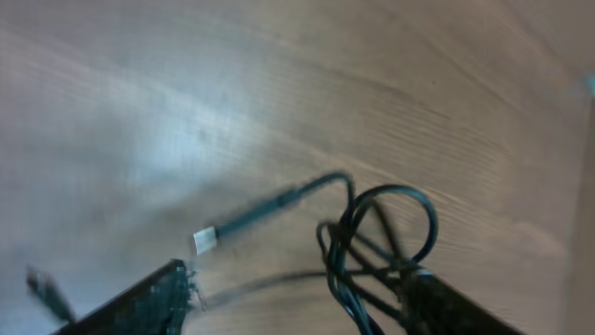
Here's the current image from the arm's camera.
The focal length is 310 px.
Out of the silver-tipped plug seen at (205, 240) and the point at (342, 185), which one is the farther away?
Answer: point at (342, 185)
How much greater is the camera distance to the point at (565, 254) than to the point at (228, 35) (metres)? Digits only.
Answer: 0.375
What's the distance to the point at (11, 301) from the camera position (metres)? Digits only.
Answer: 0.240
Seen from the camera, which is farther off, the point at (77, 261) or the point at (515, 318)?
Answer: point at (515, 318)
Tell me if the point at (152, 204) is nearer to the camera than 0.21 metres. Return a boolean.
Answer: False
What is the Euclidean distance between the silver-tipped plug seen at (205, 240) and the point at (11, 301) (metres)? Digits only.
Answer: 0.150
